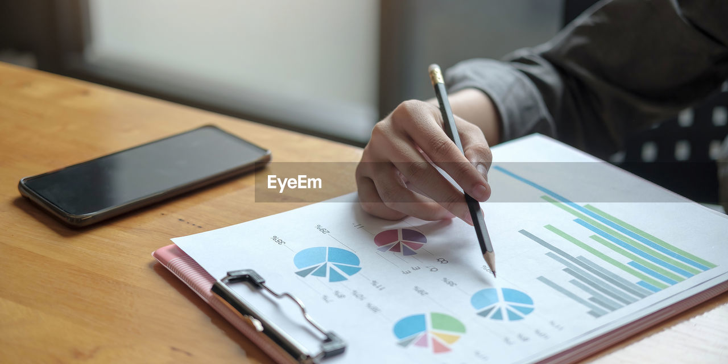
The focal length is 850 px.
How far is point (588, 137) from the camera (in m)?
0.779
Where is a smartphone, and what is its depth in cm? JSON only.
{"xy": [143, 176], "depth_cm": 57.2}
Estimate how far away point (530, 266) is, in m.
0.465
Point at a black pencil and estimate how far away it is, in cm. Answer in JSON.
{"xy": [456, 140], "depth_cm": 53.3}
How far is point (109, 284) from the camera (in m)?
0.469
